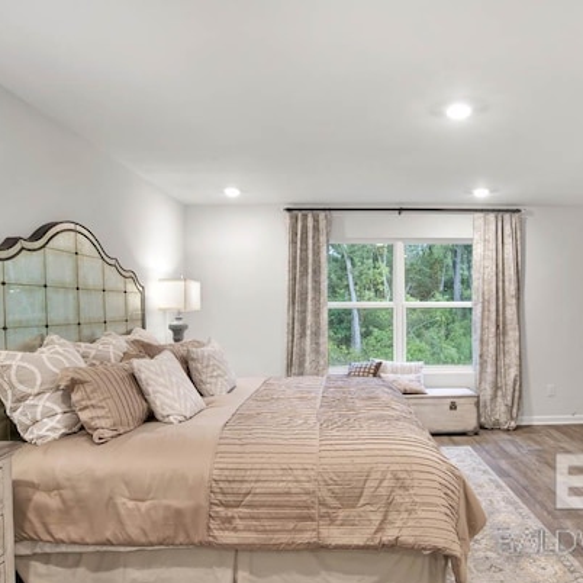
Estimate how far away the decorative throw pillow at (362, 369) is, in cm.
493.0
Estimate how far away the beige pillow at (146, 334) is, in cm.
336.9
